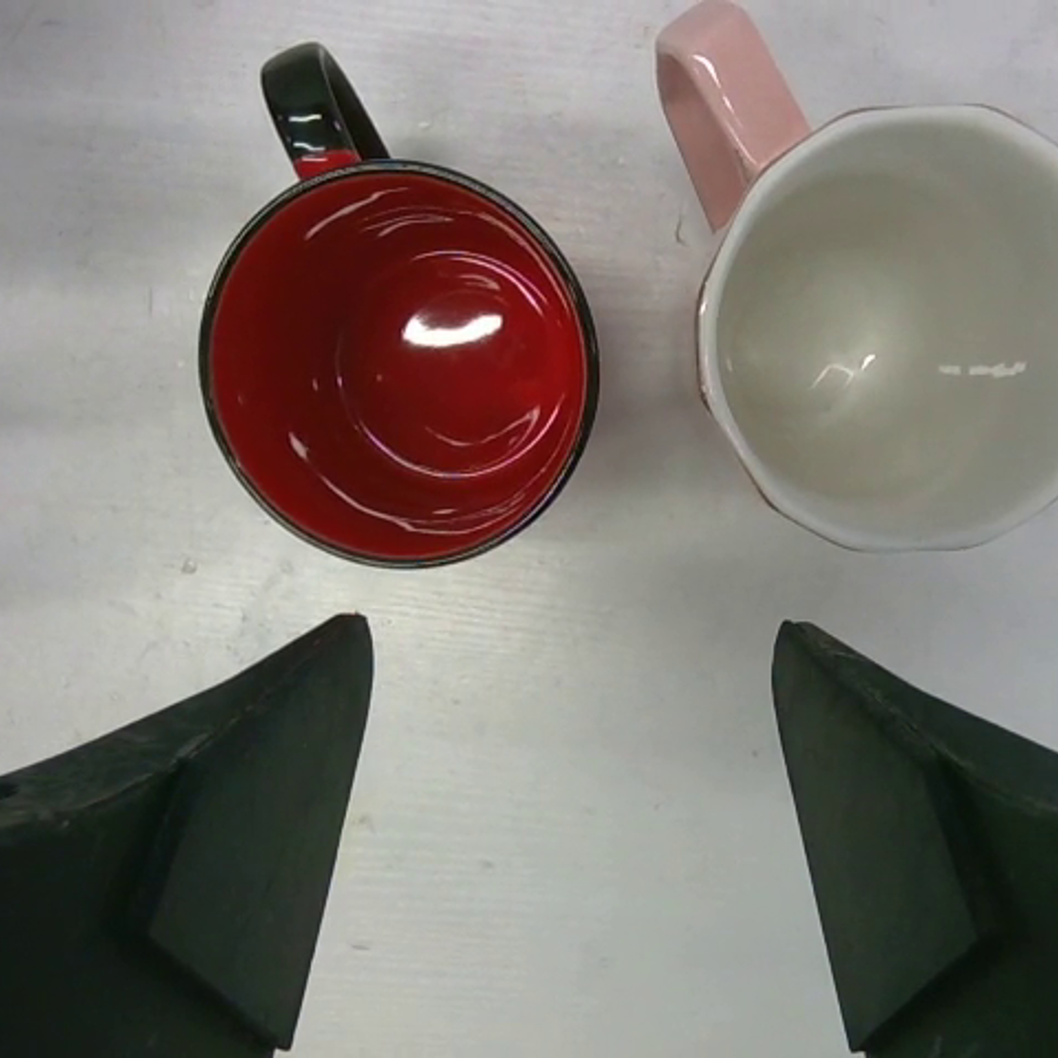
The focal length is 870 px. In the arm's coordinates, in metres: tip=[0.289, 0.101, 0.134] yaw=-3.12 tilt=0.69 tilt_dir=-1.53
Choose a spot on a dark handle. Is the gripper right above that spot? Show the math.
Dark handle: pixel (325, 131)
Going straight down, the gripper lands at: (584, 512)
Gap right in the picture ~ -0.056 m
Gap up in the picture ~ 0.096 m
Picture right, in the arm's axes = (cos(yaw), sin(yaw)) = (cos(-3.12), sin(-3.12)) = (-1.000, -0.022)
Picture up, in the arm's axes = (-sin(yaw), cos(yaw)) = (0.022, -1.000)
Move = gap right * picture right + gap up * picture up = -0.056 * (-1.000, -0.022) + 0.096 * (0.022, -1.000) = (0.058, -0.095) m
Goal = tip + move = (0.289, 0.101) + (0.058, -0.095) = (0.347, 0.006) m
Length of the move = sqrt(0.058**2 + (-0.095)**2) = 0.111 m
Lined up (within 0.02 m)? 0.111 >= 0.02, so no
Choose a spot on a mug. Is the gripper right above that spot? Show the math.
Mug: pixel (948, 252)
Going straight down, the gripper lands at: (584, 512)
Gap right in the picture ~ 0.076 m
Gap up in the picture ~ 0.069 m
Picture right, in the arm's axes = (cos(yaw), sin(yaw)) = (cos(-3.12), sin(-3.12)) = (-1.000, -0.022)
Picture up, in the arm's axes = (-sin(yaw), cos(yaw)) = (0.022, -1.000)
Move = gap right * picture right + gap up * picture up = 0.076 * (-1.000, -0.022) + 0.069 * (0.022, -1.000) = (-0.074, -0.071) m
Goal = tip + move = (0.289, 0.101) + (-0.074, -0.071) = (0.215, 0.030) m
Length of the move = sqrt((-0.074)**2 + (-0.071)**2) = 0.103 m
Lined up (within 0.02 m)? 0.103 >= 0.02, so no
